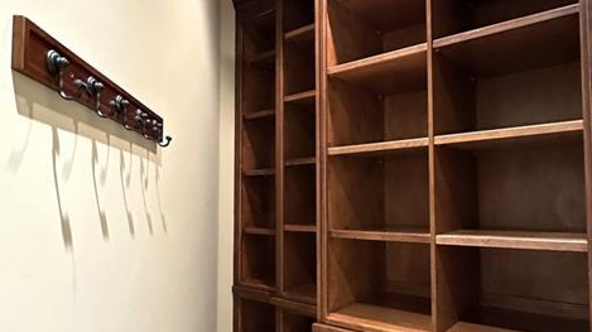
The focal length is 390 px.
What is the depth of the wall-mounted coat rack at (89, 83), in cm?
64.5
